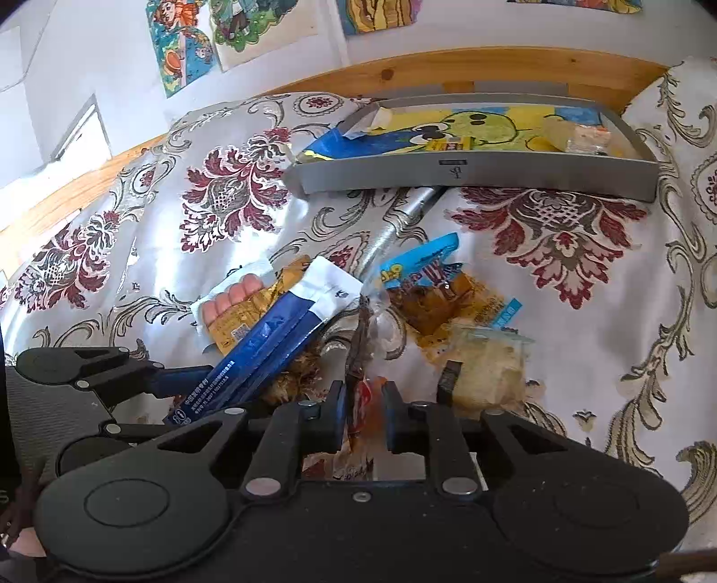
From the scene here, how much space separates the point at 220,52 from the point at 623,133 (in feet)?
2.567

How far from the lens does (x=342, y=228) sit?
31.8 centimetres

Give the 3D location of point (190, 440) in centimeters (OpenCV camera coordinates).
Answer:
(-4.3, 3.3, 7.1)

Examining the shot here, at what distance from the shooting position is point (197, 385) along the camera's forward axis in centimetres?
19.3

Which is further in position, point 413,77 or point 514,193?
point 413,77

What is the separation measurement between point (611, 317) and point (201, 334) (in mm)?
315

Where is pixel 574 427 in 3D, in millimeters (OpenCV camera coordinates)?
(110, 62, 141)

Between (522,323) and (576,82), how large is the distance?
398 millimetres

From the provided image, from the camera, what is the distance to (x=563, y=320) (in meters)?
0.183

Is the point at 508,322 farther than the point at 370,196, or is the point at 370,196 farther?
the point at 370,196

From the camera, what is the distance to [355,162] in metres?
0.291

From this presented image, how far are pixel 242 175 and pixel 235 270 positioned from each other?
134 mm

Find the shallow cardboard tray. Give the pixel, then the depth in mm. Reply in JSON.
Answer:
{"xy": [470, 173], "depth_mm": 254}

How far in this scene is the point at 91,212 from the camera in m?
0.352

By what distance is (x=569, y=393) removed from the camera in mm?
157

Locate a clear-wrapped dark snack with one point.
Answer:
[358,354]

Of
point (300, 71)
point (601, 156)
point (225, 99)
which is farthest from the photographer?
point (225, 99)

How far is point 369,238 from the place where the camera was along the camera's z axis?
26.3 cm

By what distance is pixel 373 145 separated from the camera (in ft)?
1.304
